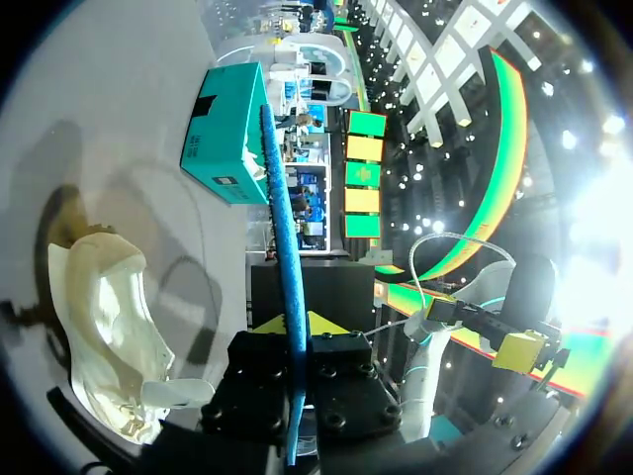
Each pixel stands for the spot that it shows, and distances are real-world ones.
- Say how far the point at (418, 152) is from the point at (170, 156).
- around 6.65 m
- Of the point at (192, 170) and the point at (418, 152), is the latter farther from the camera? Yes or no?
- yes
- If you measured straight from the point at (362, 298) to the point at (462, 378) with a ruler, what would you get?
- around 4.21 m
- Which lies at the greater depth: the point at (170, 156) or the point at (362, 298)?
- the point at (362, 298)
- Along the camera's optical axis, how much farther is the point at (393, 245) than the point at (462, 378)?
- around 3.63 m
